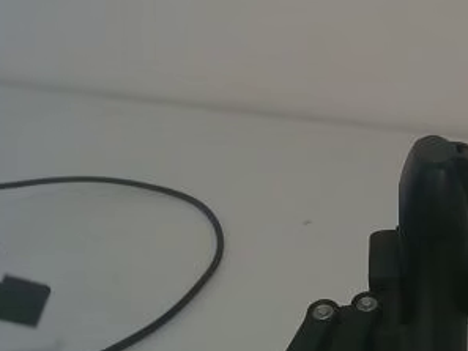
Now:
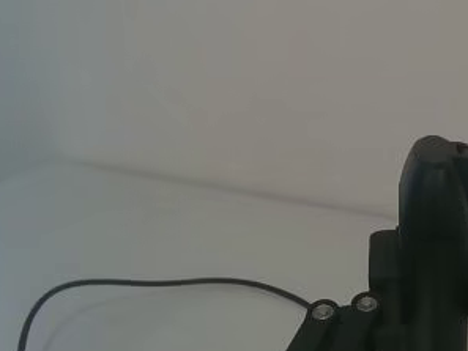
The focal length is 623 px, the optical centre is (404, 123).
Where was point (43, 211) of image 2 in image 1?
out of view
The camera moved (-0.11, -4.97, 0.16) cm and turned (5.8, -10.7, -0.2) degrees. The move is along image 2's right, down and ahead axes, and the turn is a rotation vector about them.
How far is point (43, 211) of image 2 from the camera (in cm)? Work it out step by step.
Match in image 1: out of view, so can't triangulate
Estimated depth ≈ 63.5 cm
